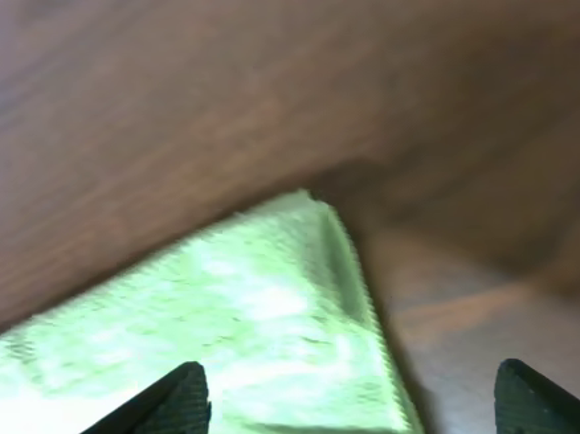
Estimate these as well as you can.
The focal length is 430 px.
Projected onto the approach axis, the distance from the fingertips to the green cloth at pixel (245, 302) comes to 0.07m.
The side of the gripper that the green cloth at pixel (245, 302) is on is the left.
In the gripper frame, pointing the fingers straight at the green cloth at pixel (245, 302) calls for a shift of 0.04m to the left and 0.02m down.
